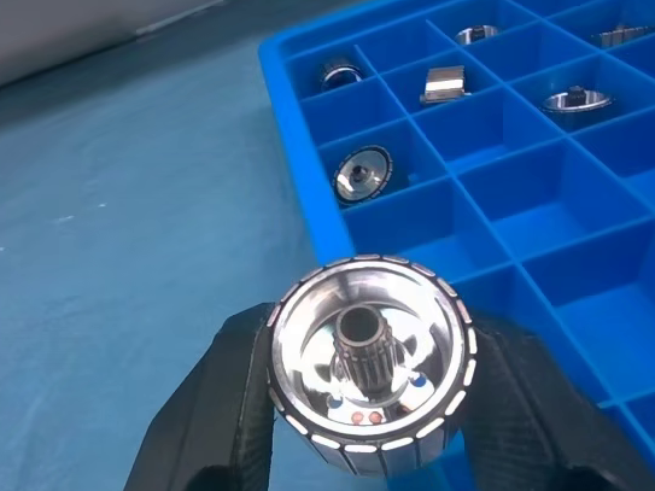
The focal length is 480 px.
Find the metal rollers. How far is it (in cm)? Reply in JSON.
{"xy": [370, 361], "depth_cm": 8.1}
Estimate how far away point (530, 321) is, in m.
0.156
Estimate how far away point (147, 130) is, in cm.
43.5
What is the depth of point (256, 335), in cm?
8.6
